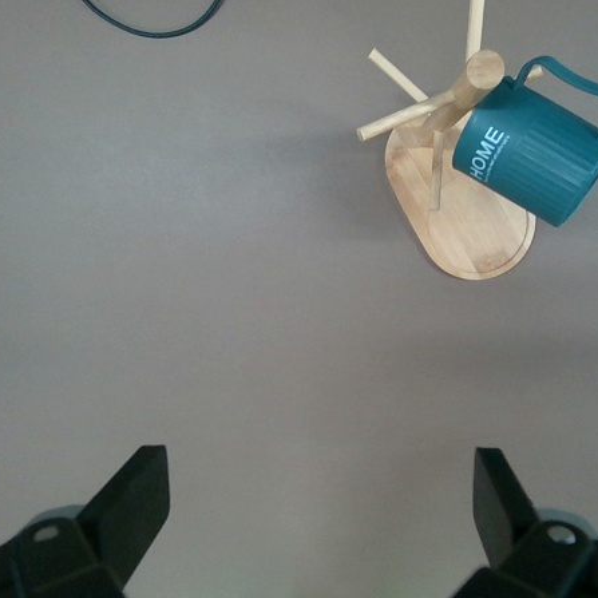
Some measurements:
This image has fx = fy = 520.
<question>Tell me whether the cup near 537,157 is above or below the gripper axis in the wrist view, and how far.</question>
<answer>Up by 133 millimeters.</answer>
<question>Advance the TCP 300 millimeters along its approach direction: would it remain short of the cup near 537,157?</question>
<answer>No.</answer>
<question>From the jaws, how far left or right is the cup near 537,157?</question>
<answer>Right by 141 millimeters.</answer>
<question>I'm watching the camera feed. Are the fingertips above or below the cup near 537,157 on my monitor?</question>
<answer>Below.</answer>
